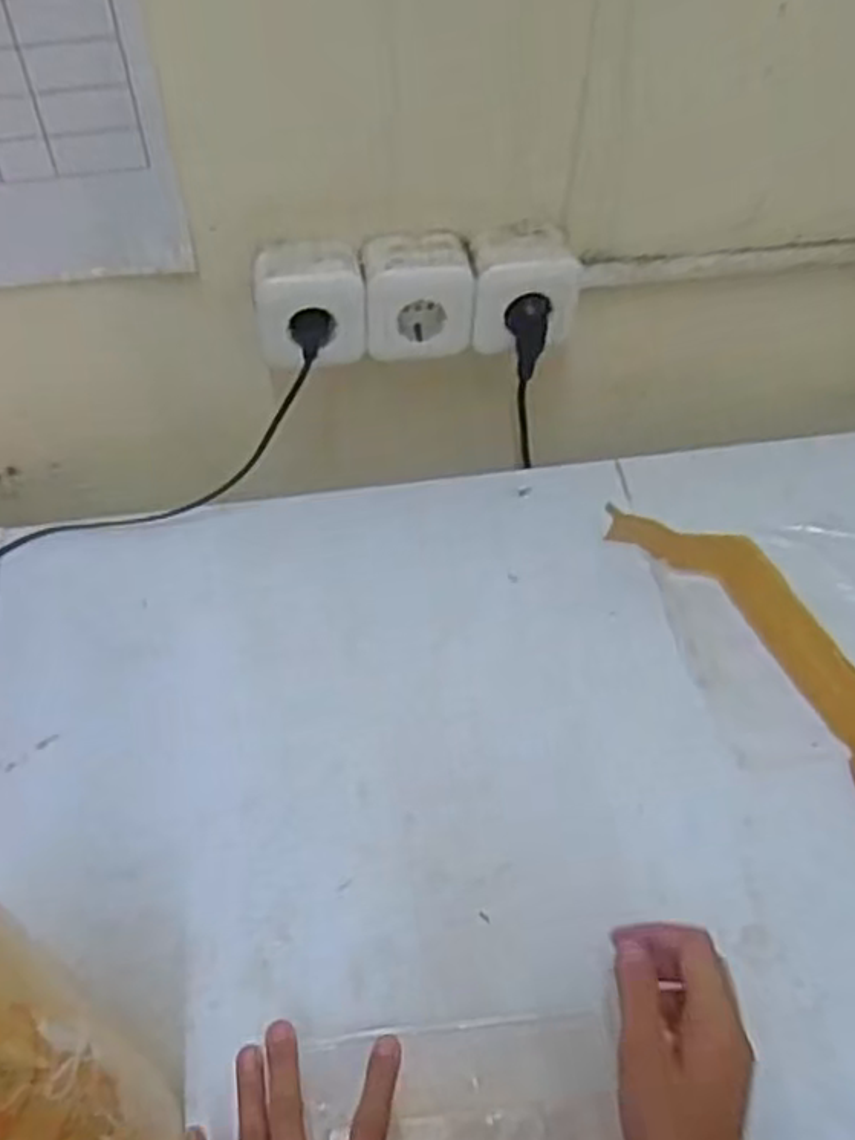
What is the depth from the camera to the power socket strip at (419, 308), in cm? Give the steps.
Edge pixels: (255, 308), (584, 283)
Physical size across the view ≈ 25.2 cm
Size in pixels = √((584 − 255)² + (308 − 283)²) = 330 px
Focal length ≈ 980 px
Depth = focal length × physical size ÷ size in pixels = 980 × 25.2 ÷ 330 = 74.8 cm
